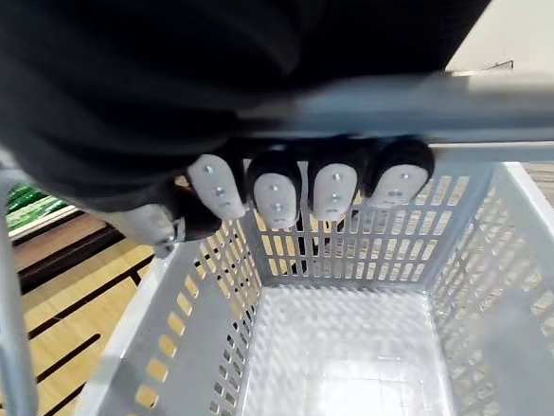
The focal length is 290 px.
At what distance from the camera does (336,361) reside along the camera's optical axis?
0.29 meters

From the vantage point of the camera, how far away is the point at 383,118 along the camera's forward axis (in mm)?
75

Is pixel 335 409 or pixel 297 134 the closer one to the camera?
pixel 297 134

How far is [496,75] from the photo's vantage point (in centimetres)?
7.1

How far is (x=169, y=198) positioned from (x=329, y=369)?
0.28 metres

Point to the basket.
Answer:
[476,299]

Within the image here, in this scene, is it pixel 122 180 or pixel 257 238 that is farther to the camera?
pixel 257 238

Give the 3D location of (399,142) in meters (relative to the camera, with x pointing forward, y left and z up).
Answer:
(0.079, -0.033, 0.018)

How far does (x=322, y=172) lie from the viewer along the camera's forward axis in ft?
0.26

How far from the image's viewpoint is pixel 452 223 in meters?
0.27

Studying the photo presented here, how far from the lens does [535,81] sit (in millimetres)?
69

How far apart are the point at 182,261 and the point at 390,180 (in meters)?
0.15

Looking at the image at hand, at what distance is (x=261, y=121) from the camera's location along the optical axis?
80 millimetres

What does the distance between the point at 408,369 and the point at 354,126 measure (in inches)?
11.60

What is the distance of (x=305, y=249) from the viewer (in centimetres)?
34.4

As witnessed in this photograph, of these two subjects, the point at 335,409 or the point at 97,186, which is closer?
the point at 97,186

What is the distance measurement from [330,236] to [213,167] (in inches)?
9.50

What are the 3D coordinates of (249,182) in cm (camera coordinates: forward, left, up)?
(8.6, 0.8, 0.8)
